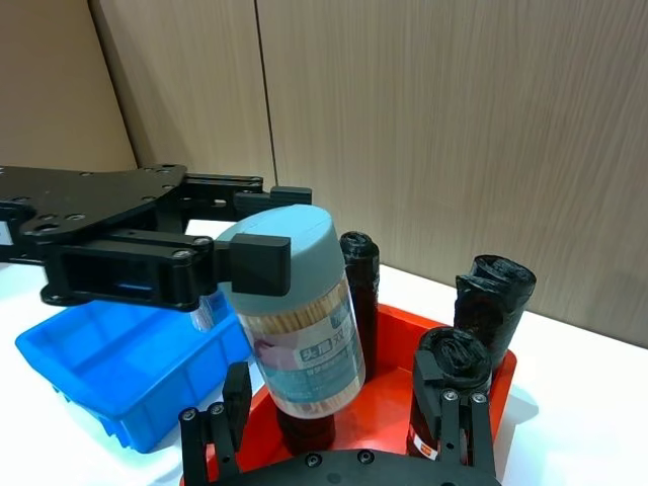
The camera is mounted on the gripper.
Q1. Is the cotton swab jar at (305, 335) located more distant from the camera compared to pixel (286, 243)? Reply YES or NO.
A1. YES

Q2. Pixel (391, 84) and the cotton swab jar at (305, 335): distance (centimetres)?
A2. 40.2 centimetres

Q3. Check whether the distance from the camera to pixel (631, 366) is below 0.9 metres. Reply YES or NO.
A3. YES

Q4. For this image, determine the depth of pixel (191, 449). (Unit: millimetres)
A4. 124 millimetres

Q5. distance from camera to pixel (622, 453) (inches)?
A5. 13.4 inches

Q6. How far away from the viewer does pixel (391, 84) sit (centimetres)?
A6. 47.4 centimetres

